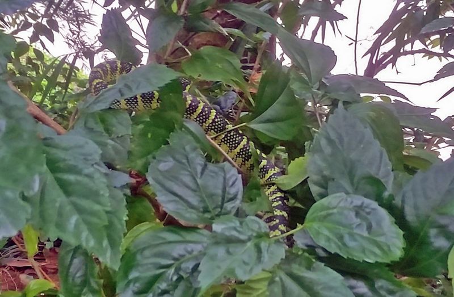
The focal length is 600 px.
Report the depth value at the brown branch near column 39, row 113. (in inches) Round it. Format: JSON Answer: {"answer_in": 26}
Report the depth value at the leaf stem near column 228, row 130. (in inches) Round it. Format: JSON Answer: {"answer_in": 31}
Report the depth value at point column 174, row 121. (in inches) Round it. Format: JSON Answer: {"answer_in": 28}
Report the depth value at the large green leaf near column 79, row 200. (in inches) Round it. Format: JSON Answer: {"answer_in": 22}
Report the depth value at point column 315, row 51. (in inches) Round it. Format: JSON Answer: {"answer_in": 32}
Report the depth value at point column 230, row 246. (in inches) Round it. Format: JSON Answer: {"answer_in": 22}
